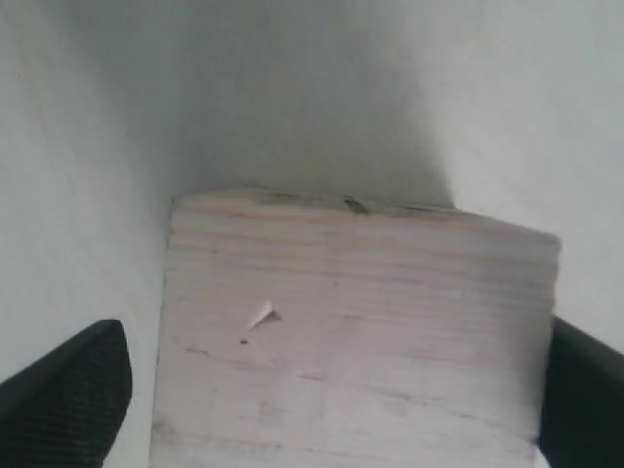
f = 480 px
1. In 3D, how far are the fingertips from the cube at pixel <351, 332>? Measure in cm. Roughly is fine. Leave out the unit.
3
